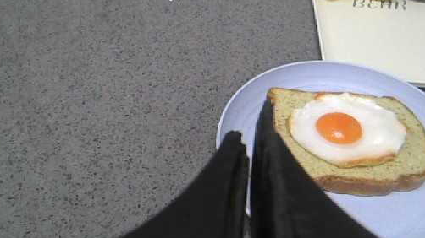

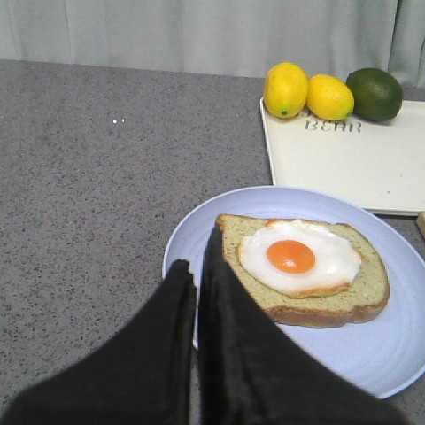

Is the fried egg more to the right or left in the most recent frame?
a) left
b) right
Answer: b)
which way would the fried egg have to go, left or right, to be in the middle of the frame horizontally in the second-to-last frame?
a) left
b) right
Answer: a)
